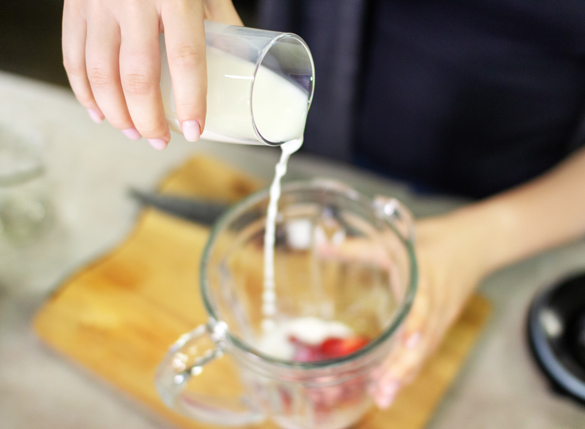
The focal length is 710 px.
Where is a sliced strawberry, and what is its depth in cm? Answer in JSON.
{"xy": [341, 346], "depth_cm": 48.5}
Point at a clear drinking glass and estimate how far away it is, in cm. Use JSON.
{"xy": [250, 85], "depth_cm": 37.0}
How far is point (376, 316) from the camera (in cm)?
51.9
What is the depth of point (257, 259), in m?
0.55
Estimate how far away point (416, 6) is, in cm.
60.7
